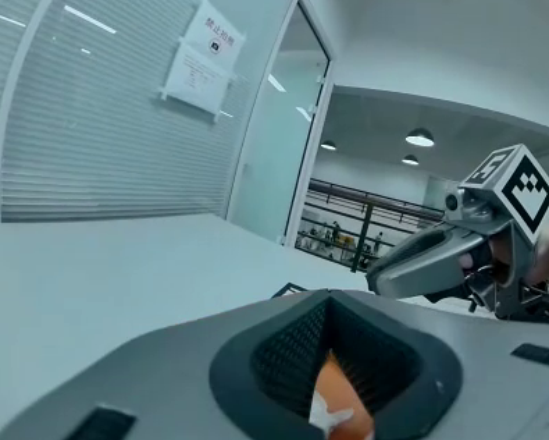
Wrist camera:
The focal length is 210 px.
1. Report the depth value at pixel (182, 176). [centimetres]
About 101.7 centimetres from the camera.
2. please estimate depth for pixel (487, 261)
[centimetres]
About 12.8 centimetres from the camera.
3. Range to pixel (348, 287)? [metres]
The camera is 0.646 metres from pixel (348, 287).
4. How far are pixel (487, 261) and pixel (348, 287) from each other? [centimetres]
About 54.9 centimetres, straight-line.
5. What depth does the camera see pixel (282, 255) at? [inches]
Around 32.5 inches.
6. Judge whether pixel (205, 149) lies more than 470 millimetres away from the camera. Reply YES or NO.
YES
